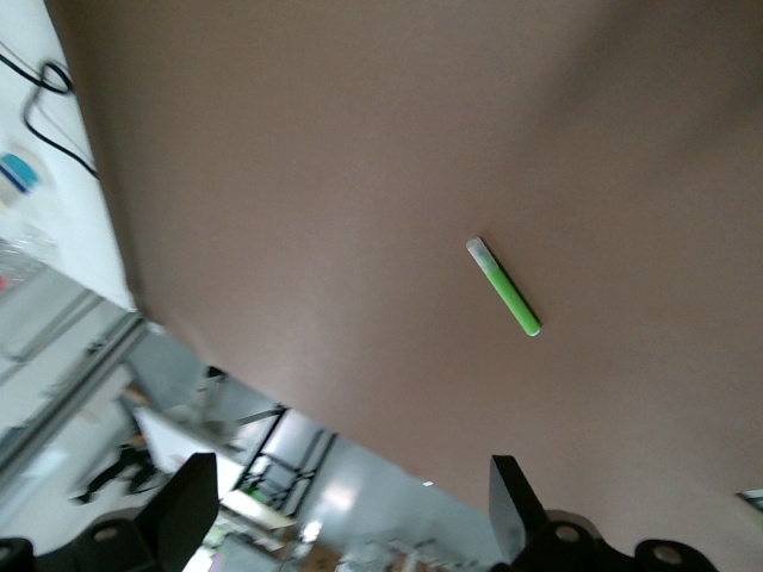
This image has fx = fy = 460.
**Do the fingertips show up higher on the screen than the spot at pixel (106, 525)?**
Yes

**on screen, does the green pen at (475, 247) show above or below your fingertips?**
Above

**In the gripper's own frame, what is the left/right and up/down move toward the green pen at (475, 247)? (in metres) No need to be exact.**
0.09 m to the right, 0.08 m up

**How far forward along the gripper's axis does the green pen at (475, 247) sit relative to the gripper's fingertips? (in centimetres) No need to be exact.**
Around 27 cm

